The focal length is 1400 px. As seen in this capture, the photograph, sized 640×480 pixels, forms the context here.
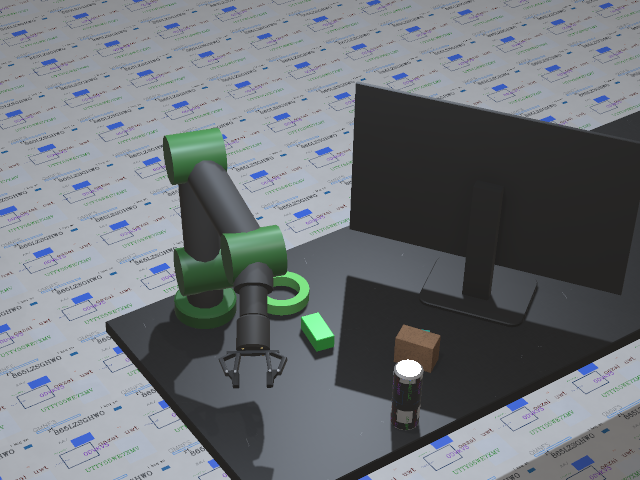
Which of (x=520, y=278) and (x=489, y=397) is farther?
(x=520, y=278)

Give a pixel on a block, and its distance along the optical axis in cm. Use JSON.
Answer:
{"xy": [317, 332], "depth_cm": 274.8}

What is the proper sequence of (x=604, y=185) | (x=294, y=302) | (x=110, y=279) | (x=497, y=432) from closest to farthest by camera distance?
(x=604, y=185) → (x=294, y=302) → (x=497, y=432) → (x=110, y=279)

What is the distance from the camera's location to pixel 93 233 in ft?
13.890

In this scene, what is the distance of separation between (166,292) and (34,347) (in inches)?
16.45

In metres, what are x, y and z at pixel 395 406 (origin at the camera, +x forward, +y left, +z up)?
(2.551, -0.138, -0.303)

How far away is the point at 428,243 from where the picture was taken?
2.874 m

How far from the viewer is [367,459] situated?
2519 millimetres

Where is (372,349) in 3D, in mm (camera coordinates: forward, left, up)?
(2756, -103, -216)

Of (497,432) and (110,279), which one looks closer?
(497,432)

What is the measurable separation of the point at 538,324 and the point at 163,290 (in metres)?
1.492

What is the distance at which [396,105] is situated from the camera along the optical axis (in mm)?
2710

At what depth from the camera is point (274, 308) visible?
282.4 cm

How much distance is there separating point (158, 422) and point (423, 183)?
1.172m

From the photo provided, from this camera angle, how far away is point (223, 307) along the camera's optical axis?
9.168 feet

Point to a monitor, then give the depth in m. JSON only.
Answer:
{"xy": [492, 199], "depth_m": 2.721}

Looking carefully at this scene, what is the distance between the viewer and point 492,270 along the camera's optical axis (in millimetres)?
2835

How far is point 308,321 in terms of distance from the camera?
2773 millimetres

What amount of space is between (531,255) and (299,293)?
0.474 m
